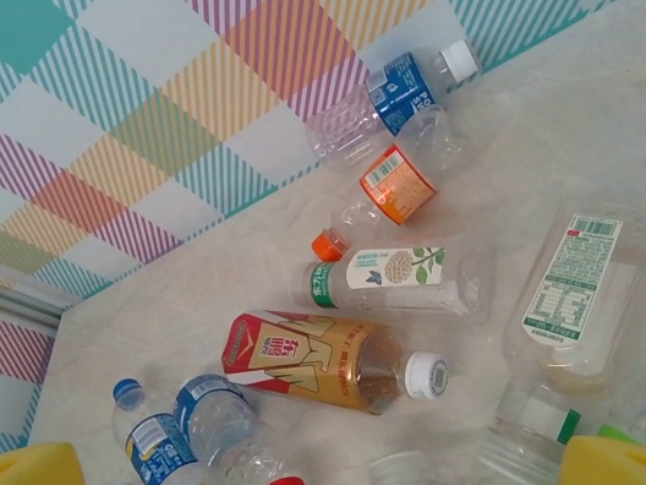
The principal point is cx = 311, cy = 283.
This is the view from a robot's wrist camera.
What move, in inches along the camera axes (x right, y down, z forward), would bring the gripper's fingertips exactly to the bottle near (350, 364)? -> 1.0, 0.7, 9.0
